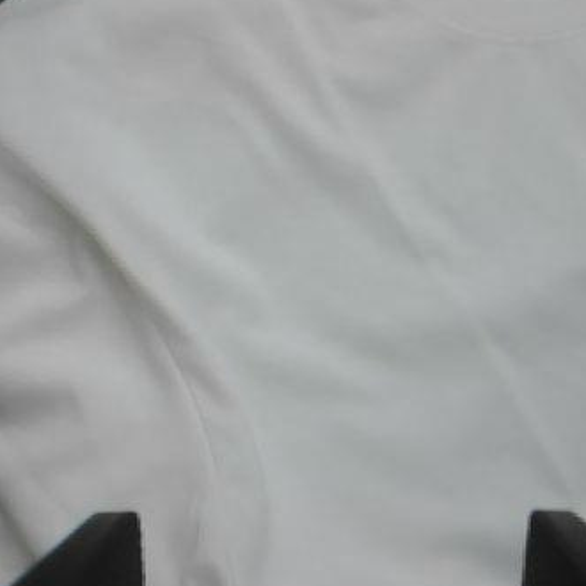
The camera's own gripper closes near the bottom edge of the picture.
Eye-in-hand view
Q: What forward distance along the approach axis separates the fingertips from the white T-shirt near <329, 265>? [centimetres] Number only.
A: 18.7
